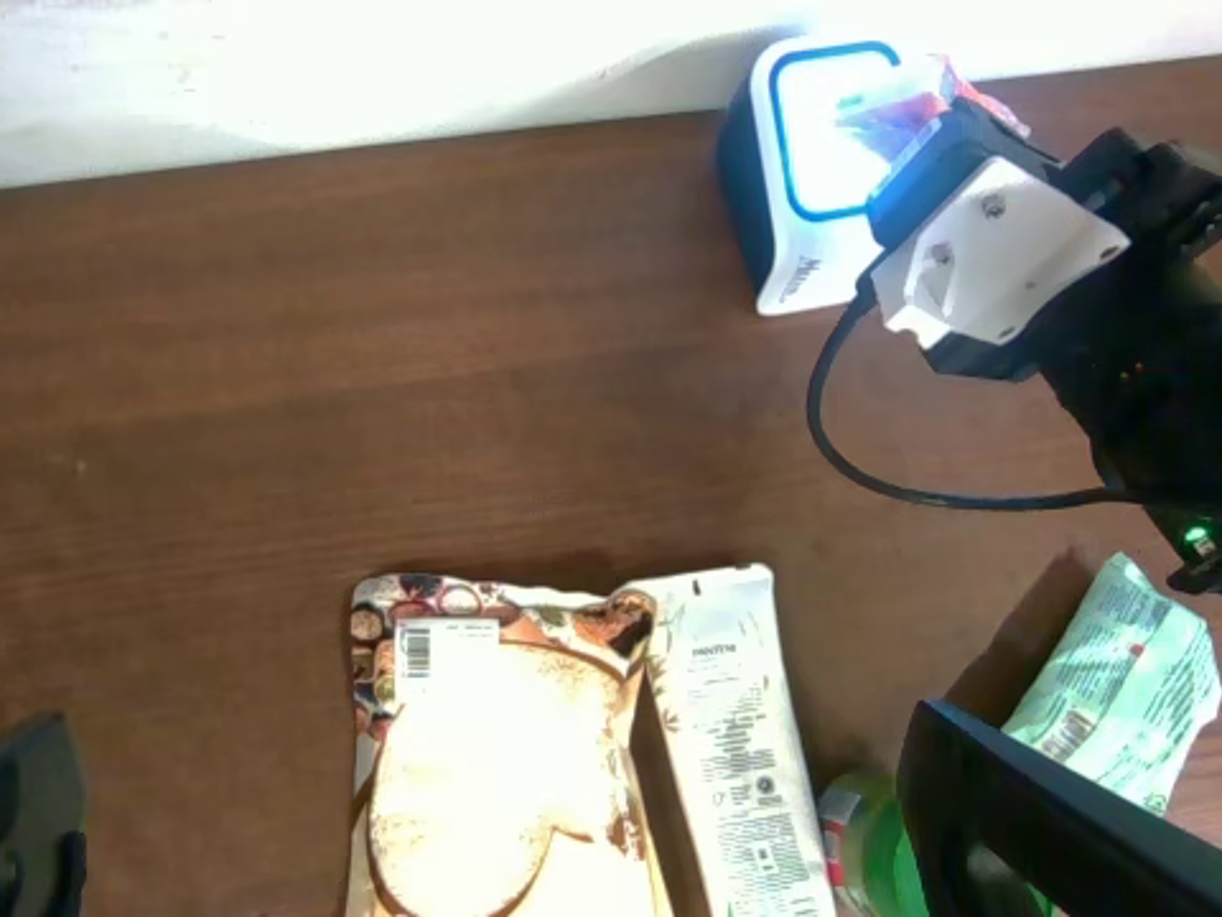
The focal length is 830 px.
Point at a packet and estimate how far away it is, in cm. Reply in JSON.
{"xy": [497, 666], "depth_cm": 39.3}
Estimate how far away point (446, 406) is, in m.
0.451
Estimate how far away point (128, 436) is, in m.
0.435
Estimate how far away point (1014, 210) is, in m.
0.258
